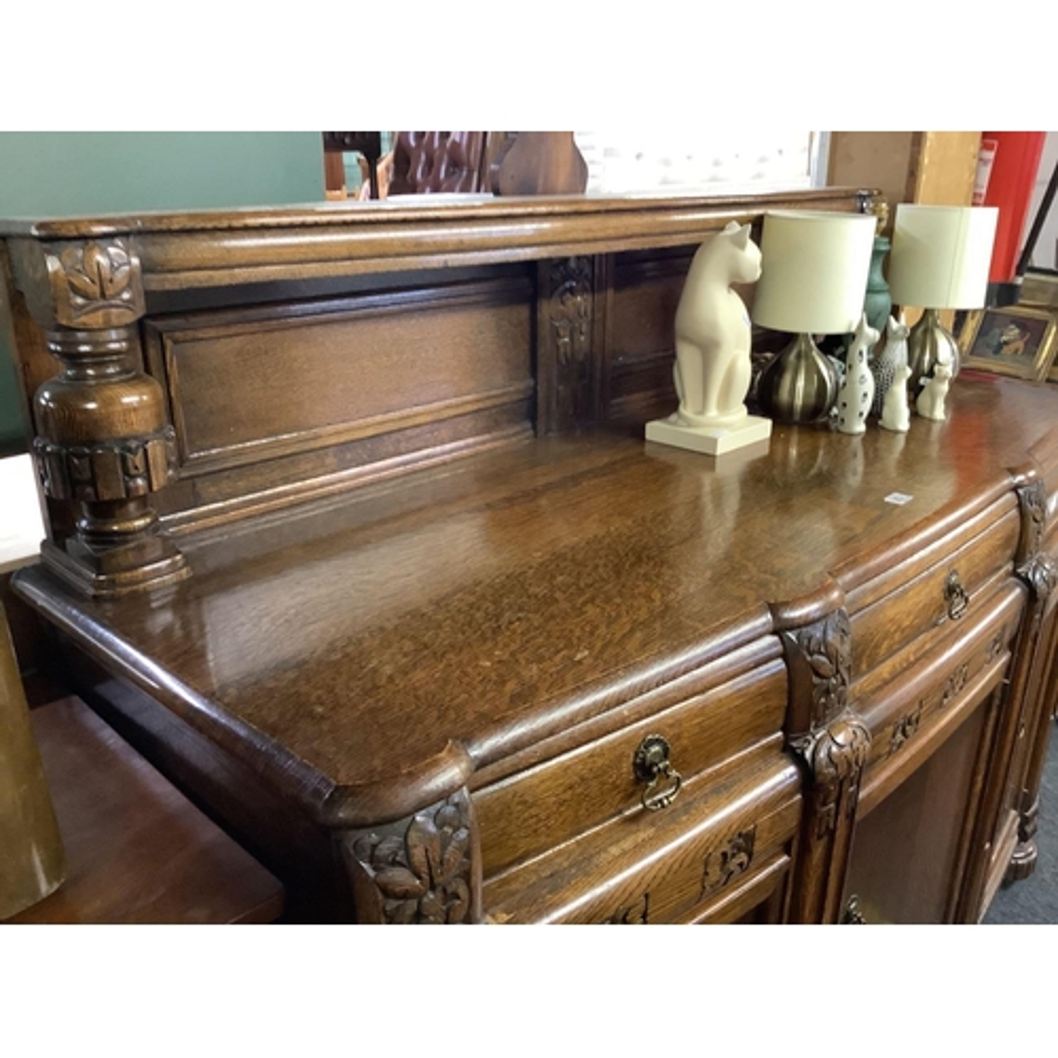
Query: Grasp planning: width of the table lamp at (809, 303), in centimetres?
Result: 14.5 cm
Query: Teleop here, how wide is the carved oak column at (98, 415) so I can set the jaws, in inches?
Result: 4.6 in
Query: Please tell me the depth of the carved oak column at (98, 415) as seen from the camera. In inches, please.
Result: 56.8 in
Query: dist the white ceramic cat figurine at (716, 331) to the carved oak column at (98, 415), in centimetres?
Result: 83.9 cm
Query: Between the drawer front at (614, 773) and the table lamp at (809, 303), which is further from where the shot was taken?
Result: The table lamp
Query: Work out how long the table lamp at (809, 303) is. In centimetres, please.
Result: 28.1 cm
